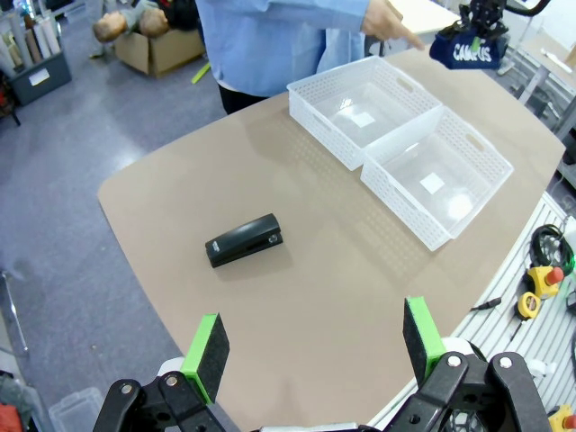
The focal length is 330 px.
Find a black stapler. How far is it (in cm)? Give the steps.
Pixel: (258, 234)
Opposite edges: (207, 253), (279, 227)
Size in pixels = sqrt((279 - 207)**2 + (253 - 227)**2) = 77 px
Actual size ~ 11.4 cm
Distance from the camera = focal length * actual size / size in pixels = 330 * 11.4 / 77 = 48.9 cm
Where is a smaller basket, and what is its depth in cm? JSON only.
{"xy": [433, 170], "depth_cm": 64.4}
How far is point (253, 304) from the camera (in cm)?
47.1
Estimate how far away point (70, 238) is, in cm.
144.3
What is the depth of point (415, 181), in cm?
62.2
